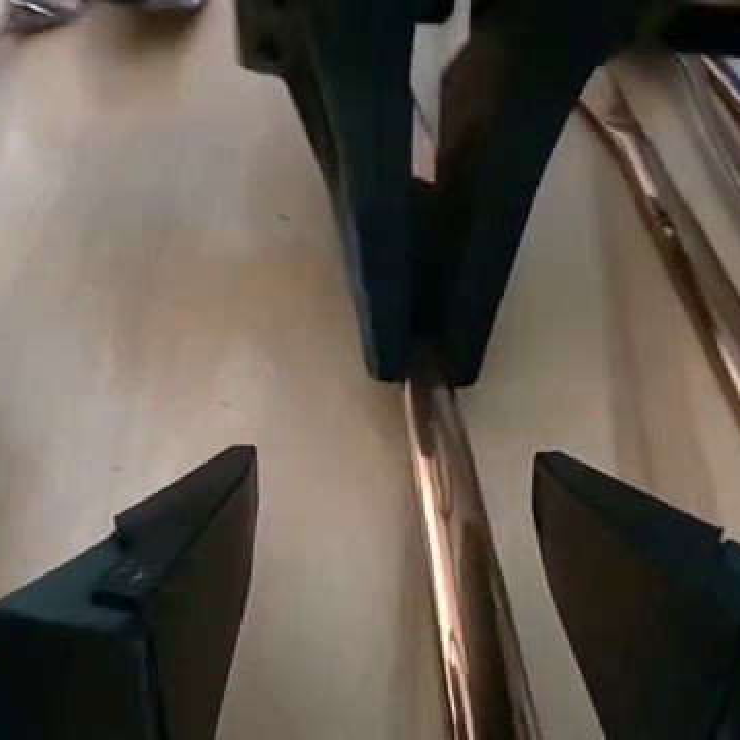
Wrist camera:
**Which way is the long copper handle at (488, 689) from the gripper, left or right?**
My answer: right.

